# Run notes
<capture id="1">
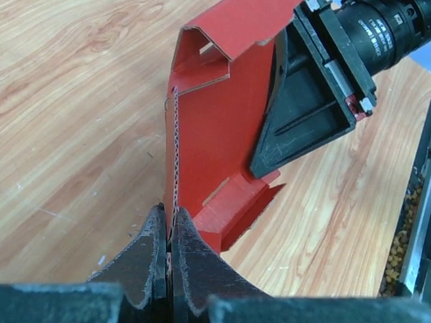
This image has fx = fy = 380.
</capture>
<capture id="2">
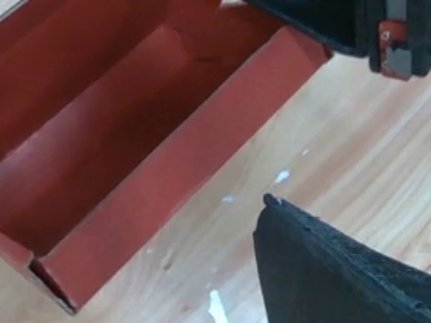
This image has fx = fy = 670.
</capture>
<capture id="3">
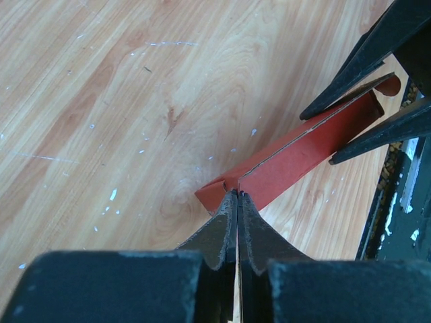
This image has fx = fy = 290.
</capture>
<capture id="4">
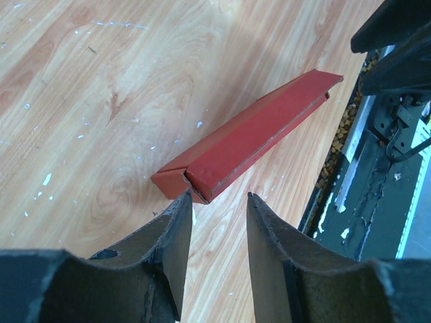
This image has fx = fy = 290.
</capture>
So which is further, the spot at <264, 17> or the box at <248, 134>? The spot at <264, 17>.
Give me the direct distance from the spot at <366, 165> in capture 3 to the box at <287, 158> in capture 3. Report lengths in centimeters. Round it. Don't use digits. Sixteen centimetres.
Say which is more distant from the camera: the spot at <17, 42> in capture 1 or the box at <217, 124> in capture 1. The spot at <17, 42> in capture 1.
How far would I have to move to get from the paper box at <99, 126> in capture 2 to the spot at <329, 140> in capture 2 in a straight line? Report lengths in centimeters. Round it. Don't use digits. Ten centimetres.
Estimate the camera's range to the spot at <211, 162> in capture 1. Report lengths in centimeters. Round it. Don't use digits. Twenty-four centimetres.
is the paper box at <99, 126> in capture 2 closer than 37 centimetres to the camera Yes.
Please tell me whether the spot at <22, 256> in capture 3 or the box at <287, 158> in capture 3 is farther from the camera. The spot at <22, 256> in capture 3.
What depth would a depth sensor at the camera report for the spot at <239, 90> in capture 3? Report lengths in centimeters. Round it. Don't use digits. Twenty-six centimetres.
